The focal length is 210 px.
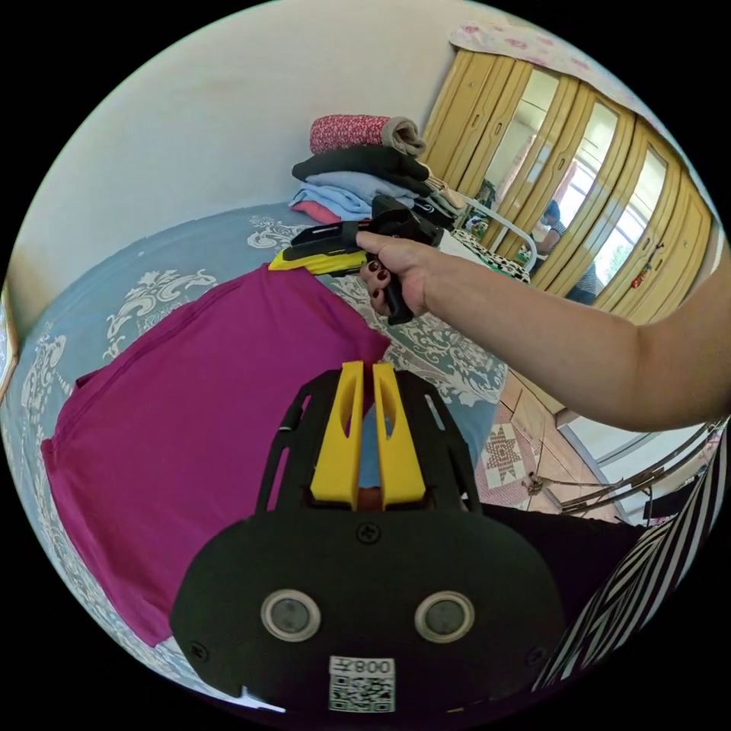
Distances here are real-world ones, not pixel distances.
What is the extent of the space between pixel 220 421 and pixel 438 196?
120.2cm

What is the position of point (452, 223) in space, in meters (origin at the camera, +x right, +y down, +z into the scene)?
(0.513, -0.919, 1.072)

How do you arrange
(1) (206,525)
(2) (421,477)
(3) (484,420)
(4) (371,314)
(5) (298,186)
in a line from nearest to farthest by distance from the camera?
(2) (421,477), (1) (206,525), (3) (484,420), (4) (371,314), (5) (298,186)

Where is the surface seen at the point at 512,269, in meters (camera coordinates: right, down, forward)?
(0.621, -0.447, 0.745)

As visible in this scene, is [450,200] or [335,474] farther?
[450,200]

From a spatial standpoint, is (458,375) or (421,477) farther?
(458,375)

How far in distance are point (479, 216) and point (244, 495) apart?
181.5 centimetres

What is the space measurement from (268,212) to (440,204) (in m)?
0.842

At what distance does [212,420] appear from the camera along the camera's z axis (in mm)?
246

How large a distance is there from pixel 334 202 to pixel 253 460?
82.7 cm

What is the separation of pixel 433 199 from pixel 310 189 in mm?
592

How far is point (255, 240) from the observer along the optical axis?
559 mm

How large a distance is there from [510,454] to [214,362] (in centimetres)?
164.6

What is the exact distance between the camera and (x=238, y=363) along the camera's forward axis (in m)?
0.294

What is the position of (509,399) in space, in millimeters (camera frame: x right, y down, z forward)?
(1123, 213, 1498)

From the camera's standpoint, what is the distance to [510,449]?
1244 mm

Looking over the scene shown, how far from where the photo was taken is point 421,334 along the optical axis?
48.6 cm

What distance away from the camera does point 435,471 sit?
68 mm

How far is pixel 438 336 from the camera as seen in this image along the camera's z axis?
1.636 ft

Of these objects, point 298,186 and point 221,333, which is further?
point 298,186

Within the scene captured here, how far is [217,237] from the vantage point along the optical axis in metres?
0.521

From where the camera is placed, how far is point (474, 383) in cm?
43.8

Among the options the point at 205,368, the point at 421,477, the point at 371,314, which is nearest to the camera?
the point at 421,477
